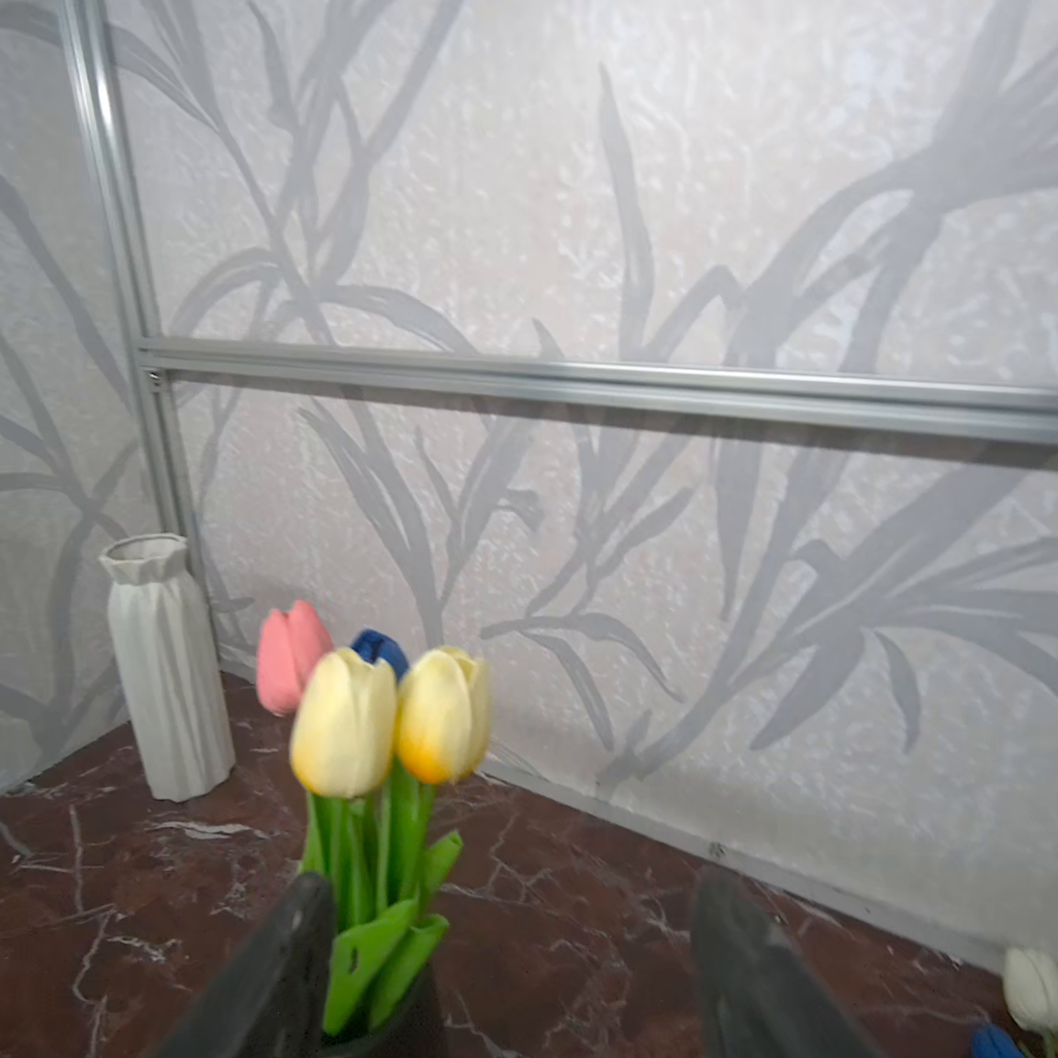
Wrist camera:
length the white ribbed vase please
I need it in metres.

0.248 metres

